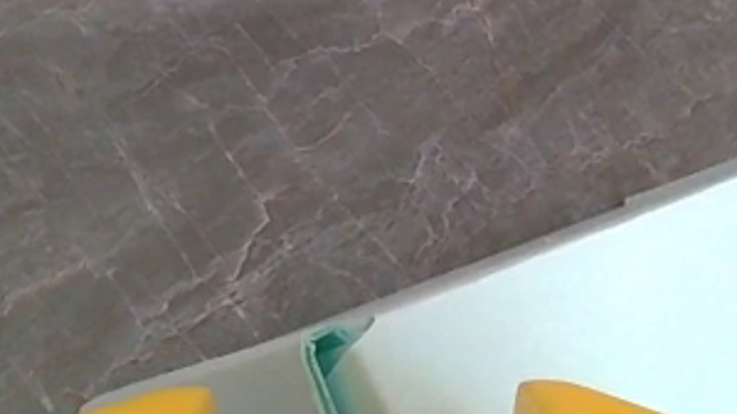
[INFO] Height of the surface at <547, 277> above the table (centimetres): 10.2
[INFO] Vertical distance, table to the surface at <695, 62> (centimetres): 0.0
